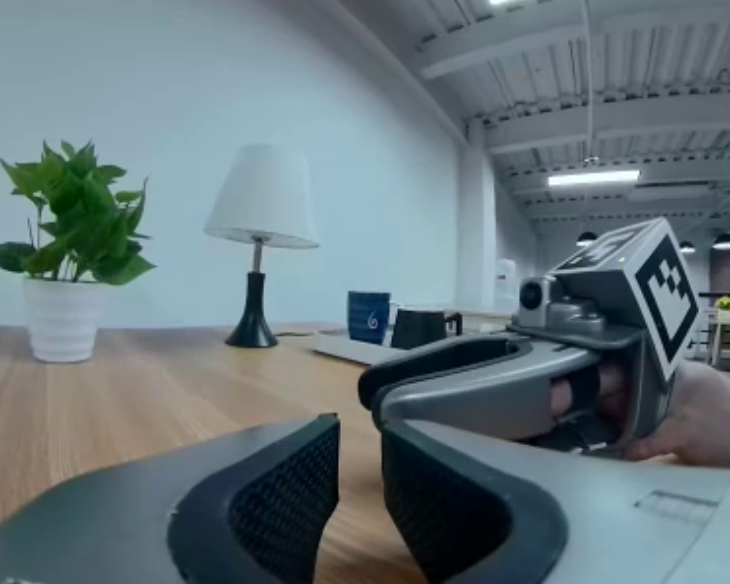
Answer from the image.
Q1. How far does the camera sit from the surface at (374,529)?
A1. Roughly 12.8 centimeters.

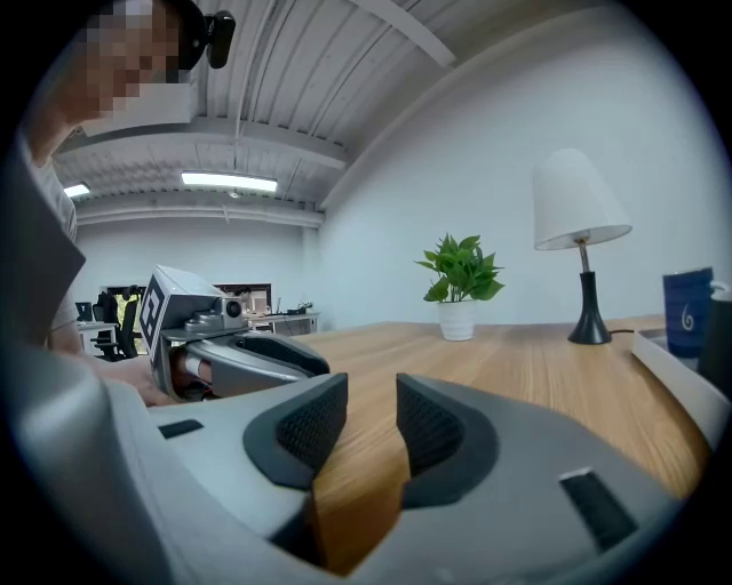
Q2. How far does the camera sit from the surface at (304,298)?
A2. Roughly 297.7 centimeters.

